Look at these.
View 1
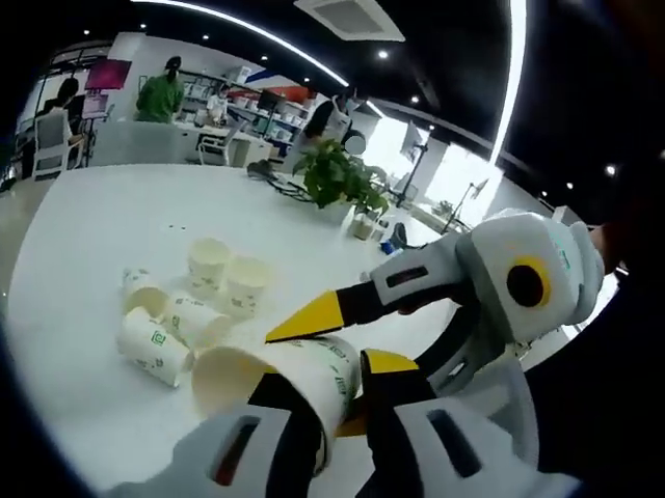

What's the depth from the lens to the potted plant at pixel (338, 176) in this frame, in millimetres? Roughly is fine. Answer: 725
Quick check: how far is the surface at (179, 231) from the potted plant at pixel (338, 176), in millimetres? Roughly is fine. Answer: 525
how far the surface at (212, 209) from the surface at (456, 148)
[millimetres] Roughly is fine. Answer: 5429
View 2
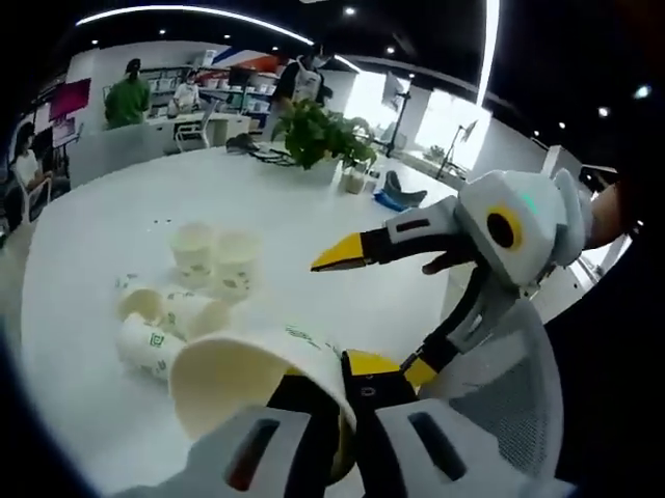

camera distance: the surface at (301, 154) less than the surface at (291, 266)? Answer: Nope.
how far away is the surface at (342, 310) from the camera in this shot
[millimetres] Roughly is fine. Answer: 353
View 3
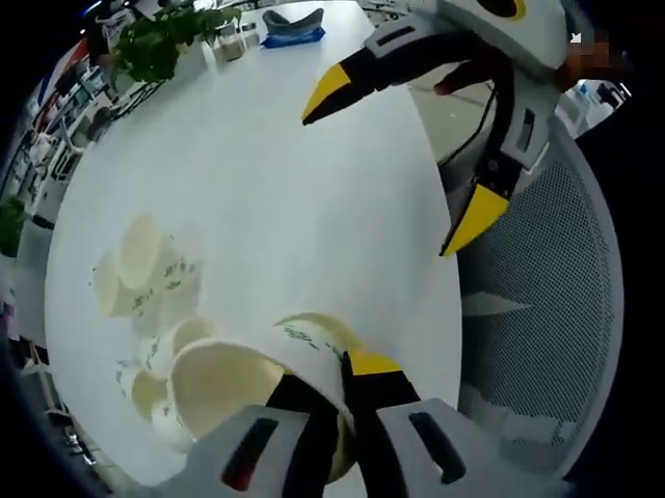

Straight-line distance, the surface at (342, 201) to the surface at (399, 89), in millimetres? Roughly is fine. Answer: 274
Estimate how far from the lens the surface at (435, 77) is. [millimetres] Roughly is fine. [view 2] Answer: 3558
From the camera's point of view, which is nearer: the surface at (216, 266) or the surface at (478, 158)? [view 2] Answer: surface at (216, 266)
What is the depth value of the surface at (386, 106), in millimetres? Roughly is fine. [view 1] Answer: 4657
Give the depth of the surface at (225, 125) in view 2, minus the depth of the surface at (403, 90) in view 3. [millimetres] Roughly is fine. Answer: 1979
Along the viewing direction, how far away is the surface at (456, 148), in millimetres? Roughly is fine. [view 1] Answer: 4328
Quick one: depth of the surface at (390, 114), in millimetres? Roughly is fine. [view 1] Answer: 4885
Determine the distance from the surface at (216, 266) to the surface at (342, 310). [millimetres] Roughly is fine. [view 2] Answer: 209
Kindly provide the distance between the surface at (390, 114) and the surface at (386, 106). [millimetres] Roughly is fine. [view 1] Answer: 291
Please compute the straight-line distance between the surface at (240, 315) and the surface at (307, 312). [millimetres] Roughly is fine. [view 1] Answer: 255
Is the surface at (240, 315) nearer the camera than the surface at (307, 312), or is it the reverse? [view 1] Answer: surface at (307, 312)
